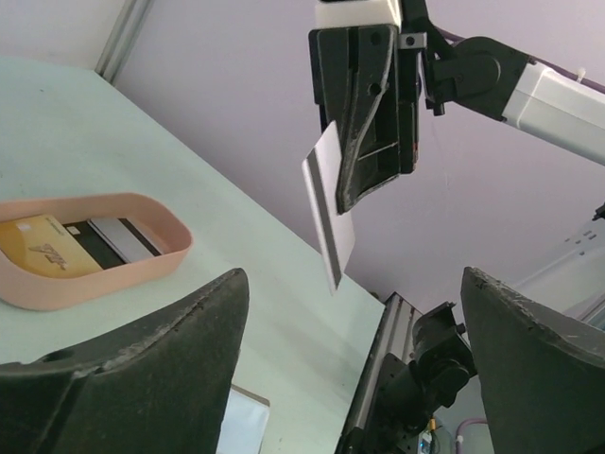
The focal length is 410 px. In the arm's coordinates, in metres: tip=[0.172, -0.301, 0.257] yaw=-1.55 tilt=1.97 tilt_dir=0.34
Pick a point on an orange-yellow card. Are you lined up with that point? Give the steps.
Orange-yellow card: at (37, 246)
Where the gripper would land, going straight down: below the image
Error right in the image ≈ -0.184 m
Error up in the image ≈ 0.185 m
Image right, in the arm's axes = (cos(yaw), sin(yaw)) = (cos(-1.55), sin(-1.55)) = (0.021, -1.000)
Image up, in the arm's axes = (-sin(yaw), cos(yaw)) = (1.000, 0.021)
Move = error right × image right + error up × image up = -0.184 × (0.021, -1.000) + 0.185 × (1.000, 0.021) = (0.181, 0.188) m
New position = tip + move = (0.172, -0.301) + (0.181, 0.188) = (0.353, -0.113) m
Distance to move = √(0.181² + 0.188²) = 0.261 m
Lined up (within 0.02 m)? 0.261 ≥ 0.02, so no
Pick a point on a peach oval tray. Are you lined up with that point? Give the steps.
Peach oval tray: at (22, 284)
Where the gripper would land, going straight down: below the image
Error right in the image ≈ -0.162 m
Error up in the image ≈ 0.140 m
Image right, in the arm's axes = (cos(yaw), sin(yaw)) = (cos(-1.55), sin(-1.55)) = (0.021, -1.000)
Image up, in the arm's axes = (-sin(yaw), cos(yaw)) = (1.000, 0.021)
Move = error right × image right + error up × image up = -0.162 × (0.021, -1.000) + 0.140 × (1.000, 0.021) = (0.137, 0.165) m
New position = tip + move = (0.172, -0.301) + (0.137, 0.165) = (0.309, -0.136) m
Distance to move = √(0.137² + 0.165²) = 0.214 m
Lined up (within 0.02 m)? 0.214 ≥ 0.02, so no
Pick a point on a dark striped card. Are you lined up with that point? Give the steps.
Dark striped card: at (121, 239)
Where the gripper would land, going straight down: below the image
Error right in the image ≈ -0.149 m
Error up in the image ≈ 0.268 m
Image right, in the arm's axes = (cos(yaw), sin(yaw)) = (cos(-1.55), sin(-1.55)) = (0.021, -1.000)
Image up, in the arm's axes = (-sin(yaw), cos(yaw)) = (1.000, 0.021)
Move = error right × image right + error up × image up = -0.149 × (0.021, -1.000) + 0.268 × (1.000, 0.021) = (0.265, 0.155) m
New position = tip + move = (0.172, -0.301) + (0.265, 0.155) = (0.437, -0.146) m
Distance to move = √(0.265² + 0.155²) = 0.307 m
Lined up (within 0.02 m)? 0.307 ≥ 0.02, so no
